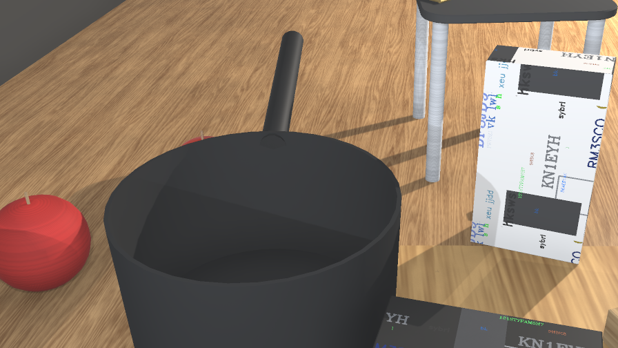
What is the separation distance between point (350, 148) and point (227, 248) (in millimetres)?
147

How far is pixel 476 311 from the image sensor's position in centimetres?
42.4

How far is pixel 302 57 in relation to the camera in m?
1.054

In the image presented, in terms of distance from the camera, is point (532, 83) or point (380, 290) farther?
point (532, 83)

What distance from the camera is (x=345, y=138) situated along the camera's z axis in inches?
31.91

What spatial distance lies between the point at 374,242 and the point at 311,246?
0.611ft

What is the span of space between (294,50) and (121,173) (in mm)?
239

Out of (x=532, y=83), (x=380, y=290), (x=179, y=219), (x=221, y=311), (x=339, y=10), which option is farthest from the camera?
(x=339, y=10)

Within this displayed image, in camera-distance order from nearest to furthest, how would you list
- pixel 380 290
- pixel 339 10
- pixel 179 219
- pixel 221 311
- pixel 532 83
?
pixel 221 311, pixel 380 290, pixel 532 83, pixel 179 219, pixel 339 10

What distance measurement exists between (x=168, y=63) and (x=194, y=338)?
70.3 centimetres

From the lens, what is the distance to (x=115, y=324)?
21.43 inches

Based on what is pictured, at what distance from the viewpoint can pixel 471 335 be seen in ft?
1.331

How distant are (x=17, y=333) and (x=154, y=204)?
0.143 meters

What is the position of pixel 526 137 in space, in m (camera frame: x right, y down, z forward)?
(0.171, -0.029, 0.553)

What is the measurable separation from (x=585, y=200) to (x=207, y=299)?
1.054 feet

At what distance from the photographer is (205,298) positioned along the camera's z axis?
1.314 ft

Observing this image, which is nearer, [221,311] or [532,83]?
[221,311]

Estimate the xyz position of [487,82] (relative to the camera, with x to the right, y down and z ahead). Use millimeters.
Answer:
(138, -71, 546)

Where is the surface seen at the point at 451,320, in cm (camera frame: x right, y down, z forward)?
(8.4, 8.7, 41.8)

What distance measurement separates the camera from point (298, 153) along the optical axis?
568 millimetres

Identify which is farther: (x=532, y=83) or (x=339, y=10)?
(x=339, y=10)

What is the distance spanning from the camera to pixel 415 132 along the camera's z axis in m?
0.818

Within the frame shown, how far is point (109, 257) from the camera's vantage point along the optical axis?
0.622 m
